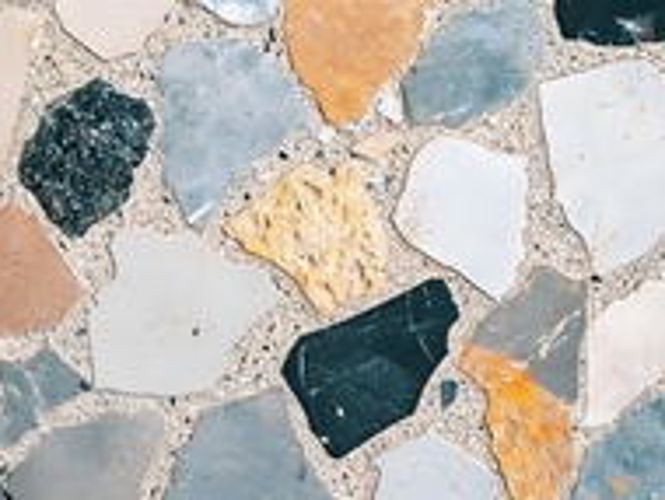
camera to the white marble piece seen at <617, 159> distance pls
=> around 657 millimetres
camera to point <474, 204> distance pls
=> around 657 millimetres
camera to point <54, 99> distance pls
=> around 652 millimetres
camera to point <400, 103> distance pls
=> around 653 millimetres
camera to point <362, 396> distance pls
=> around 667 millimetres
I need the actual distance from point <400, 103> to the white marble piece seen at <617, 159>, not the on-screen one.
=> around 48 millimetres
